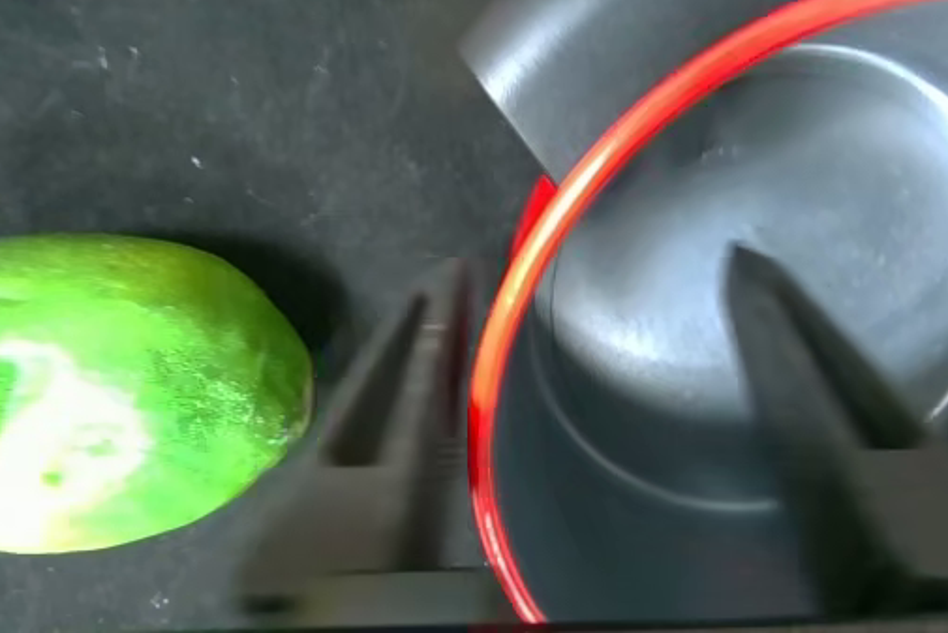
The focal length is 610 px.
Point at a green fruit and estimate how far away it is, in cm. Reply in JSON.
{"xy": [134, 363], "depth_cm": 10.7}
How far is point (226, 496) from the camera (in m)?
0.126
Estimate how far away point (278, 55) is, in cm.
13.6
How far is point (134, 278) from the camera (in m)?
0.113
